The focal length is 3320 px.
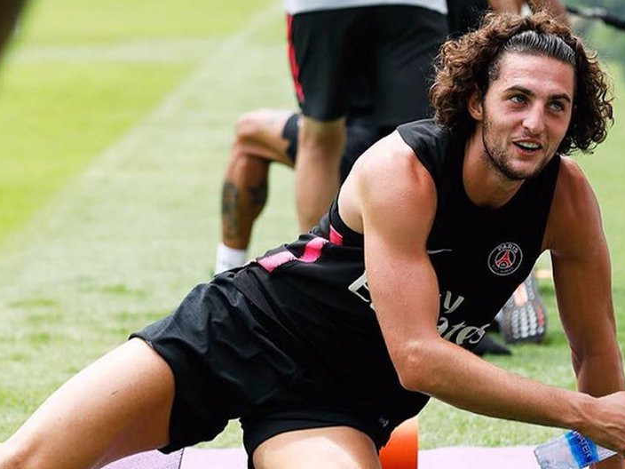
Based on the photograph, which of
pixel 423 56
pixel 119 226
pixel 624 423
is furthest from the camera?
pixel 119 226

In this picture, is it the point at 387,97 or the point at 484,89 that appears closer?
the point at 484,89

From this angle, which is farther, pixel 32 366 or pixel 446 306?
pixel 32 366

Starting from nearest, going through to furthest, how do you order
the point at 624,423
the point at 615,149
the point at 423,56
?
1. the point at 624,423
2. the point at 423,56
3. the point at 615,149

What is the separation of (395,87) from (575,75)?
12.9 ft

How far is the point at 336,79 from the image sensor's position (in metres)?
11.2

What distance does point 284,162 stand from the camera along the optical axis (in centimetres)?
1184

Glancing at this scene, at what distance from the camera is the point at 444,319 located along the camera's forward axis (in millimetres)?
7232

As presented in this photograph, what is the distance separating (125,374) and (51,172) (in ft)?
42.1

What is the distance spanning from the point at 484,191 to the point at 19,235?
9138mm

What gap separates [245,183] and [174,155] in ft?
29.4

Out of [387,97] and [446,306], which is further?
[387,97]

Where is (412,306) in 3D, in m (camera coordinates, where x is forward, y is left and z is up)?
(6.79, -0.20, -0.15)

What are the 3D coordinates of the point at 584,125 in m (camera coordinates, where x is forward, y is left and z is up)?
(7.31, -0.60, 0.24)

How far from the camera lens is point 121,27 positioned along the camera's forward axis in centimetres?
3727

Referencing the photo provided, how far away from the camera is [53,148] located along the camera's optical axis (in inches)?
855

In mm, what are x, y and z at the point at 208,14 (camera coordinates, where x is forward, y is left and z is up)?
(39745, 1248, 2630)

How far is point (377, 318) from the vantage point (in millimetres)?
7005

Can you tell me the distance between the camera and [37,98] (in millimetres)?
26256

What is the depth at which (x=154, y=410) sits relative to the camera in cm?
719

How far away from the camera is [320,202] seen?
1118 centimetres

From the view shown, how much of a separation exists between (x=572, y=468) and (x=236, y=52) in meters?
23.8

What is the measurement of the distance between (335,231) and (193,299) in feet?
1.47
